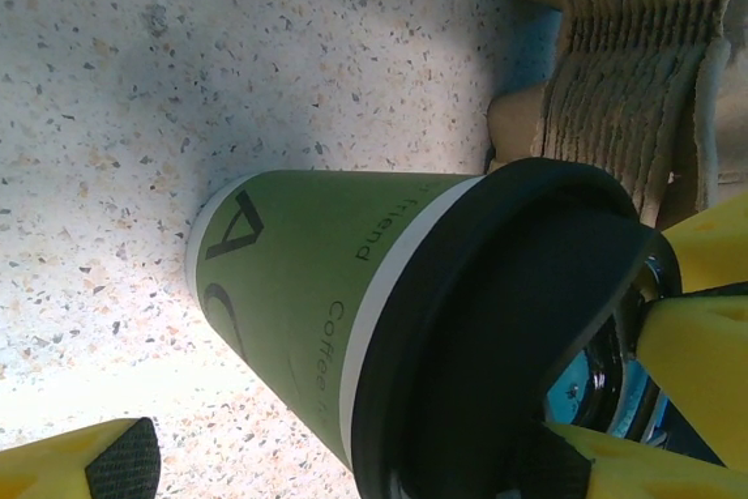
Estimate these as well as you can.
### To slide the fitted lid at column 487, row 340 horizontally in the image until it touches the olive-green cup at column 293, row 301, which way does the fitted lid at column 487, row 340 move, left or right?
left

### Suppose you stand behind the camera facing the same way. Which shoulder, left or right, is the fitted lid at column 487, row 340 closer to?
right

